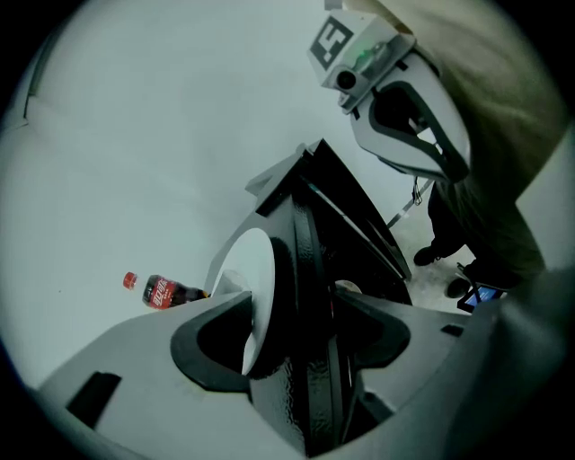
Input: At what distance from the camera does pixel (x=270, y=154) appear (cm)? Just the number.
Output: 46.3
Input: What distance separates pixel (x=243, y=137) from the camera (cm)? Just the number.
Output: 40.8
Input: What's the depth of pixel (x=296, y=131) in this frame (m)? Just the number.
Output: 0.437
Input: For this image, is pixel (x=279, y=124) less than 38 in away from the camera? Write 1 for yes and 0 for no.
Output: 1
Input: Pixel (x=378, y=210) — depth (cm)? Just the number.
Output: 77.5
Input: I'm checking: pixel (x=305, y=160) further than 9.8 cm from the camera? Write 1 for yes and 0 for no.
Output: 1
